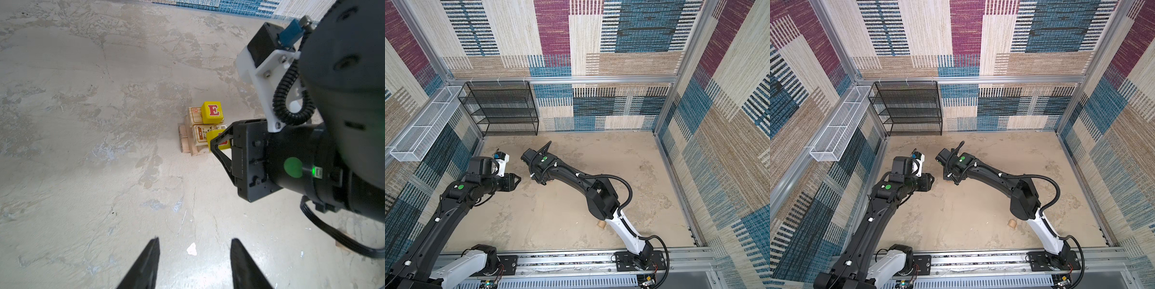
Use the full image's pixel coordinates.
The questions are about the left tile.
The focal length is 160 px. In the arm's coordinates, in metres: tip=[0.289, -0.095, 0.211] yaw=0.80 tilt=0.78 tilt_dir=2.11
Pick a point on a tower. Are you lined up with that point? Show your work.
Tower: at (198, 135)
Spot straight below the gripper: (165, 205)
Error right in the image ≈ 0.042 m
Error up in the image ≈ 0.102 m
Image right, in the arm's axes = (cos(yaw), sin(yaw)) = (cos(0.80), sin(0.80)) = (0.697, 0.717)
Image up, in the arm's axes = (-sin(yaw), cos(yaw)) = (-0.717, 0.697)
Move = error right · image right + error up · image up = 0.042 · (0.697, 0.717) + 0.102 · (-0.717, 0.697) = (-0.044, 0.101) m
New position = tip + move = (0.289, -0.095) + (-0.044, 0.101) = (0.245, 0.006) m
Distance to move = √((-0.044)² + 0.101²) = 0.110 m
Lined up (within 0.02 m)? 0.110 ≥ 0.02, so no
